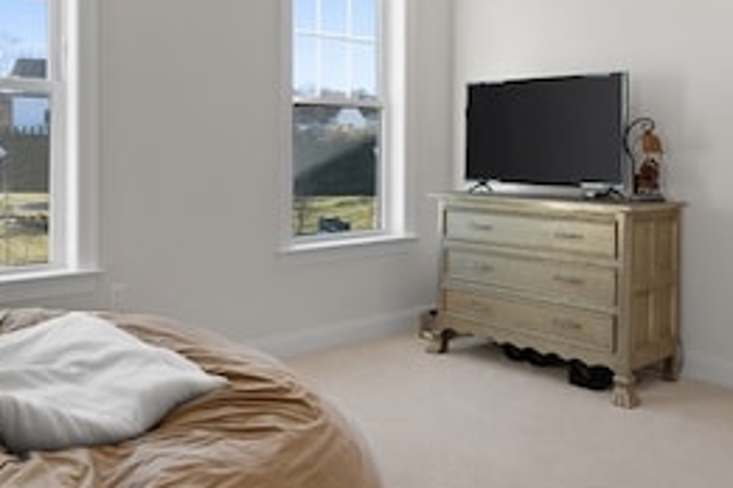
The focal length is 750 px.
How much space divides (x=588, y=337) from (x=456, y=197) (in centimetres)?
104

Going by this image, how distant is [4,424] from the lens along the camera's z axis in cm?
168

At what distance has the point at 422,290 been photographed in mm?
4764

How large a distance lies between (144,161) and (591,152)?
2.18 meters

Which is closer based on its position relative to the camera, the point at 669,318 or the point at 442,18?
the point at 669,318

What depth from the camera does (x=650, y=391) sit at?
3.66 m

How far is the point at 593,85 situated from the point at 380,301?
5.73 feet

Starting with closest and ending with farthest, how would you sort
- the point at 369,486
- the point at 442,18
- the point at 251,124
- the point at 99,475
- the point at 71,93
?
the point at 99,475, the point at 369,486, the point at 71,93, the point at 251,124, the point at 442,18

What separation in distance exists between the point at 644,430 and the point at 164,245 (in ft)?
7.33

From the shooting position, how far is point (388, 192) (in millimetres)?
4632

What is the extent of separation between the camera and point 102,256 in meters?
3.34

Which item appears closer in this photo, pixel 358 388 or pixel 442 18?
pixel 358 388

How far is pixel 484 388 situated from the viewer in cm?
366

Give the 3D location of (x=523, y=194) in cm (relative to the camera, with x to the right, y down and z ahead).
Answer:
(85, -29, 408)

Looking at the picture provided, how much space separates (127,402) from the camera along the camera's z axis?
5.86 feet

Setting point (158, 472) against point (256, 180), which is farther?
point (256, 180)

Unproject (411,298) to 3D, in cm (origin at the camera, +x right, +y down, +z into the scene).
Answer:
(28, 31, 471)

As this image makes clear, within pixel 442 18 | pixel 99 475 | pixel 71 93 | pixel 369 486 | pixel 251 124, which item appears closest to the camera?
pixel 99 475

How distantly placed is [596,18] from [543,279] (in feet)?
4.83

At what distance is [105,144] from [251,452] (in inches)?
82.1

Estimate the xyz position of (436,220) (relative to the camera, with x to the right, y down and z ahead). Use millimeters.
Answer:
(445, -174, 4782)

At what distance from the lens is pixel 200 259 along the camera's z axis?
3.67m

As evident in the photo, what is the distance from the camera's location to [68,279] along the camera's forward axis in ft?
10.7
